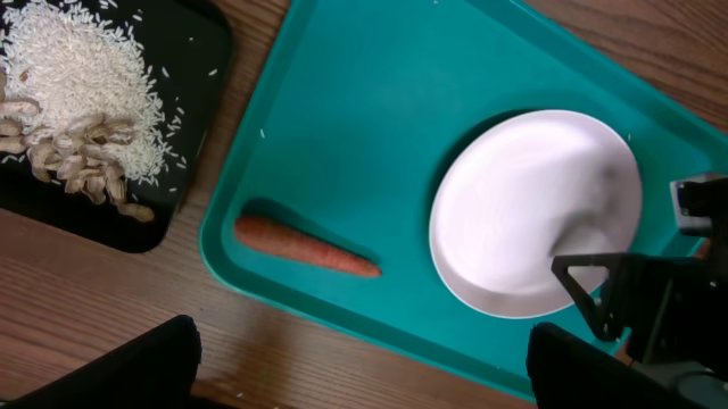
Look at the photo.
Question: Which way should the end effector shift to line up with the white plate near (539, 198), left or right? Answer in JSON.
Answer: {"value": "right"}

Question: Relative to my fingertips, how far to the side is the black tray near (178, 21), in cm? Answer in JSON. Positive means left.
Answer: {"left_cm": 13.2}

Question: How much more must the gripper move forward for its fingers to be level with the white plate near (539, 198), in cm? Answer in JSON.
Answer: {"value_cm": 22.2}

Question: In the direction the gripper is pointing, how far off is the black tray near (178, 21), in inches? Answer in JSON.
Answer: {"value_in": 8.6}

